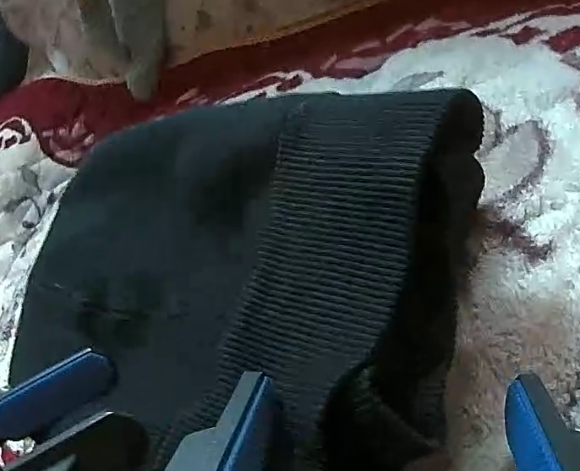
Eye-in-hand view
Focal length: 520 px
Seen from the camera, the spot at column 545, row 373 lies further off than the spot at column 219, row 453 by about 1.4 inches.
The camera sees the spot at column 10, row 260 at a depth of 24.3 inches.
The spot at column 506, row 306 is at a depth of 5.6 inches.
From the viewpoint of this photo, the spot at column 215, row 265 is 6.8 inches away.
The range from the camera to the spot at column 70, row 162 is 26.8 inches.
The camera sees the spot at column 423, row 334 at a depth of 4.7 inches.
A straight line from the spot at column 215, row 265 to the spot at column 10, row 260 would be 22.3 inches long.
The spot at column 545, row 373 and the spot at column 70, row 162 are 27.1 inches apart.
